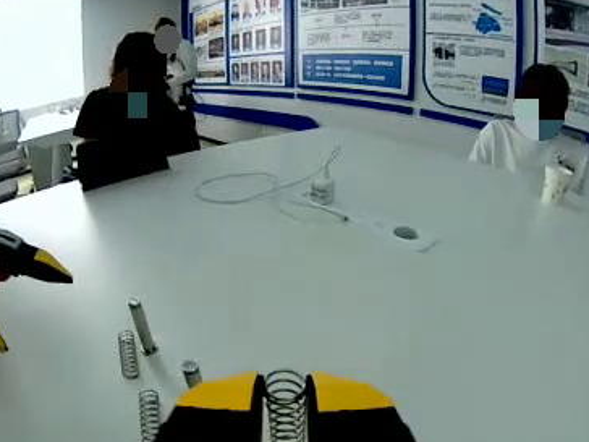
Query: Let me know the depth of point (303, 44).
[a] 274.6cm
[b] 93.6cm
[c] 160.3cm
[d] 54.7cm
Result: [a]
Query: In terms of depth, which comes first from the camera: point (50, 316) or point (563, 277)?
[a] point (563, 277)
[b] point (50, 316)
Result: [b]
Query: Depth to point (47, 276), please.
[a] 16.2cm
[b] 27.1cm
[c] 45.3cm
Result: [b]
